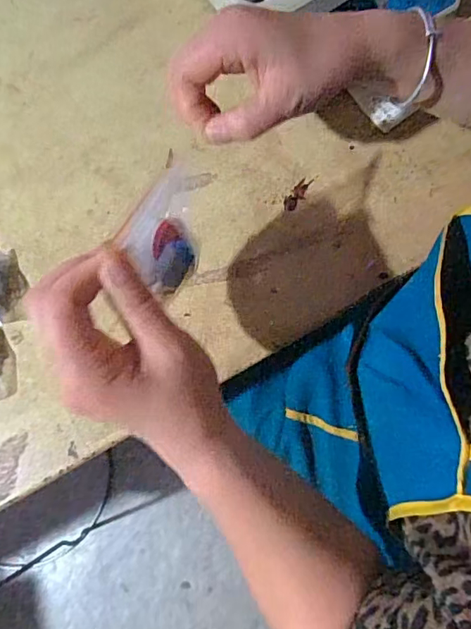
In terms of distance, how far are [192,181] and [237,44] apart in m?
0.175

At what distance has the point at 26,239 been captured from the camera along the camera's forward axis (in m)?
0.451

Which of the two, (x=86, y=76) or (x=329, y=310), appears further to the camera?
(x=86, y=76)

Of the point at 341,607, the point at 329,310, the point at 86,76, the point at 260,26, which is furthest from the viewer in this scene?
the point at 86,76

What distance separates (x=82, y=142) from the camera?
458 millimetres

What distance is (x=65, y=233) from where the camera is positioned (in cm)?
44.8

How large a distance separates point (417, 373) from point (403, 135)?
0.768 feet

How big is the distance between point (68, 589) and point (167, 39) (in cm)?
105.9

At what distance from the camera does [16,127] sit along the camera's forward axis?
1.532 ft

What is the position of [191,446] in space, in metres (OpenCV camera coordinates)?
(-0.023, 0.071, 0.286)

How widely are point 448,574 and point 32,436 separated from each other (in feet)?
1.058

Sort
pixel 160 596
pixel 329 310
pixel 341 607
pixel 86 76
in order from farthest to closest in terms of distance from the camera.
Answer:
pixel 160 596
pixel 86 76
pixel 329 310
pixel 341 607

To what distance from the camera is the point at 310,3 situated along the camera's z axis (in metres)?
0.405

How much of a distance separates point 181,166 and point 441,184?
237 millimetres

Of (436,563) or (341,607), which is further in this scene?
(341,607)

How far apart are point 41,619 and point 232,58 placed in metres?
1.153

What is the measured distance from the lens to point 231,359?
421 millimetres

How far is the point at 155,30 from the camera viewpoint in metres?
0.473

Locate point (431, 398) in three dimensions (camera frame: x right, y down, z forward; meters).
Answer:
(0.125, 0.052, 0.313)

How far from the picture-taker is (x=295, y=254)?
42.9 centimetres

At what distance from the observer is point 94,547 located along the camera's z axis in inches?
43.59

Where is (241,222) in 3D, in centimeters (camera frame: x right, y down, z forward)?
(0.7, -8.3, 43.8)

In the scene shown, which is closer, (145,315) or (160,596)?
(145,315)
